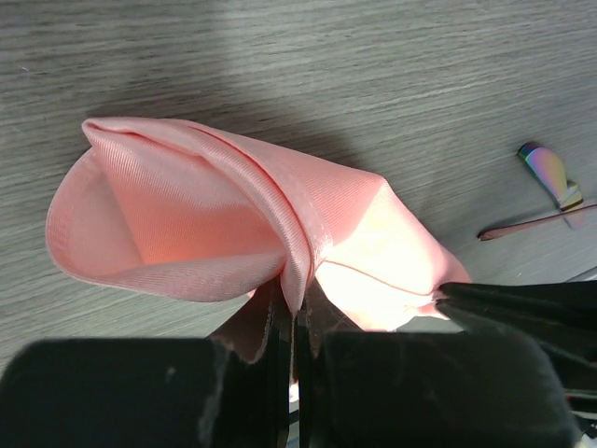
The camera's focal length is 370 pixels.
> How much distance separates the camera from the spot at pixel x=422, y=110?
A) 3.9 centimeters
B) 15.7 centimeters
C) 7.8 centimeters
B
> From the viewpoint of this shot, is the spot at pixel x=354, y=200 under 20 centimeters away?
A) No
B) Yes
B
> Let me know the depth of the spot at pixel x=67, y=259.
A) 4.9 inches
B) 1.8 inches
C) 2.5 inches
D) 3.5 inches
A
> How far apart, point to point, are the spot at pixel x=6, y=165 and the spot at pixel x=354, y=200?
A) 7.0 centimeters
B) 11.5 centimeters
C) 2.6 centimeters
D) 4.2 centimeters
B
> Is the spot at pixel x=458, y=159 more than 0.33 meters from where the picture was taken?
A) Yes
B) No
B
